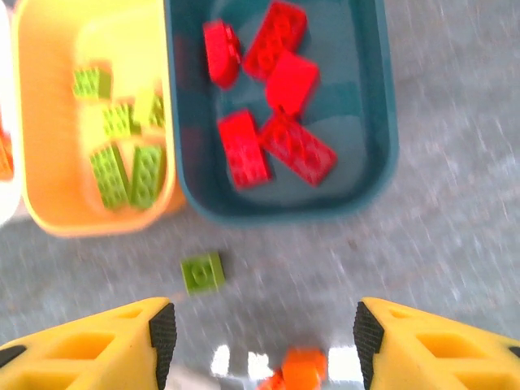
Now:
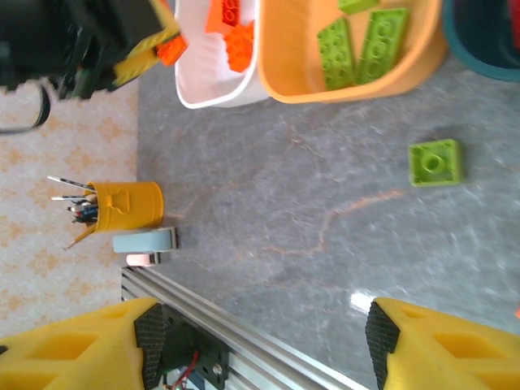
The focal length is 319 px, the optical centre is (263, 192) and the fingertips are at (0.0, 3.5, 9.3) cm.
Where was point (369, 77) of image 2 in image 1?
[141, 199]
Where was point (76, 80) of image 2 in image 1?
out of view
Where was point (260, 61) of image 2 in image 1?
[24, 188]
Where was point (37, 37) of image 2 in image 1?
out of view
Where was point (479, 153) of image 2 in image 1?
[232, 260]
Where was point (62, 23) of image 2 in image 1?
out of view
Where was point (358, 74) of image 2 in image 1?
[132, 196]
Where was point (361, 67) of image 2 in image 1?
[134, 191]
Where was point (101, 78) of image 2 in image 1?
out of view
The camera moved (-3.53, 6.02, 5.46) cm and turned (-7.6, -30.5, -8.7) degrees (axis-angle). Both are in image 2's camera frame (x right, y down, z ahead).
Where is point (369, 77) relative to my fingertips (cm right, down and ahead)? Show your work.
In image 1: (141, 199)
Lens distortion: small
Without the rotation = (141, 199) rotated by (7.6, 30.5, 8.7) degrees = (320, 151)
Disparity in y = 151 - 77 = 74 px
Pixels from centre = 151 - 192 = -41 px
Depth = (focal length × move down - pixels from centre × move ahead) / disparity = (319 × 6.02 - (-41) × 5.46) / 74 = (1920.38 - (-223.86)) / 74 = 2144.24 / 74 = 29.0 cm
Right of the camera = (x - centre x) × depth / focal length = (369 - 263) × 29.0 / 319 = 9.6 cm
Down from the camera = (y - centre y) × depth / focal length = (77 - 192) × 29.0 / 319 = -10.5 cm
Offset = (right, down, depth) - fingertips = (9.6, -10.5, 29.0) - (0.0, 3.5, 9.3) = (9.6, -14.0, 19.7) cm
If I closed now, would that point be between the fingertips? no
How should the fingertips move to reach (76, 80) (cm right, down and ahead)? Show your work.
In image 1: out of view, so can't triangulate
Depth by eye ≈ 24.1 cm
Right of the camera ≈ -14.3 cm
Down from the camera ≈ -8.6 cm
Offset = (right, down, depth) - fingertips = (-14.3, -8.6, 24.1) - (0.0, 3.5, 9.3) = (-14.3, -12.1, 14.8) cm
If I closed now, would that point be between the fingertips? no
